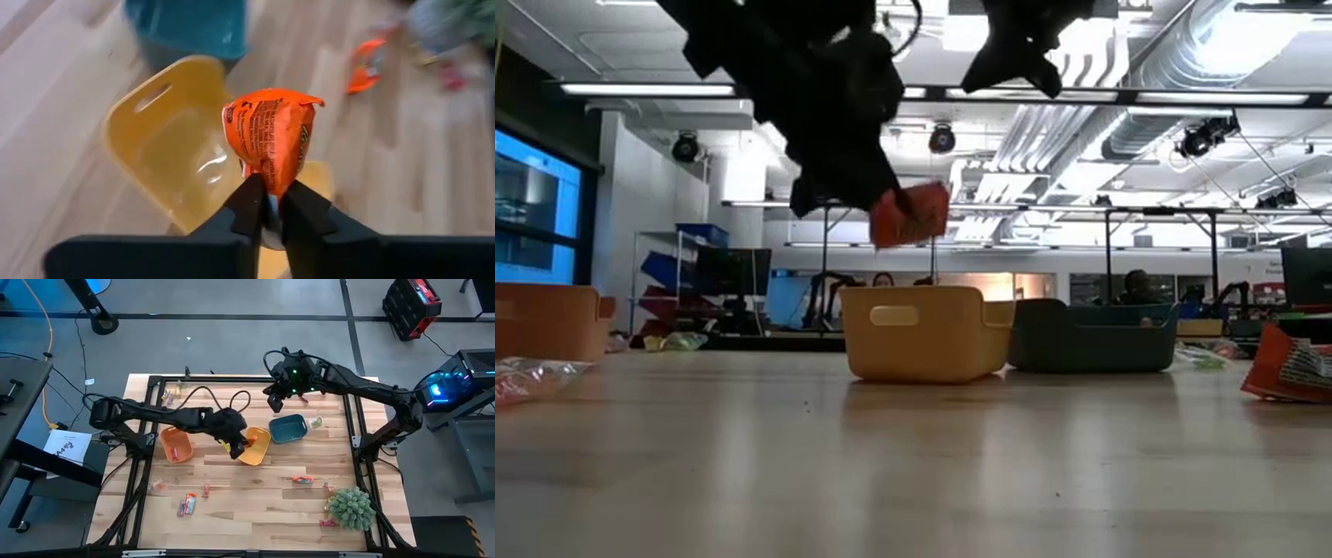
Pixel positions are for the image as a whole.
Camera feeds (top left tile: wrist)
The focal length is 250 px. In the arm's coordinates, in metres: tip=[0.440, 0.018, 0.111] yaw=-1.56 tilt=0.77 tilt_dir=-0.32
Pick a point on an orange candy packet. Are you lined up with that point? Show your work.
Orange candy packet: pixel (270, 139)
Spot straight below the gripper: (272, 185)
Offset right in the image ≈ -0.010 m
Offset up in the image ≈ 0.011 m
Image right, in the arm's axes = (cos(yaw), sin(yaw)) = (cos(-1.56), sin(-1.56)) = (0.011, -1.000)
Image up, in the arm's axes = (-sin(yaw), cos(yaw)) = (1.000, 0.011)
Move = offset right * image right + offset up * image up = -0.010 * (0.011, -1.000) + 0.011 * (1.000, 0.011) = (0.011, 0.010) m
Goal = tip + move = (0.440, 0.018) + (0.011, 0.010) = (0.451, 0.028) m
Distance to move = sqrt(0.011^2 + 0.010^2) = 0.015 m
Lined up (within 0.02 m)? 0.015 < 0.02, so yes
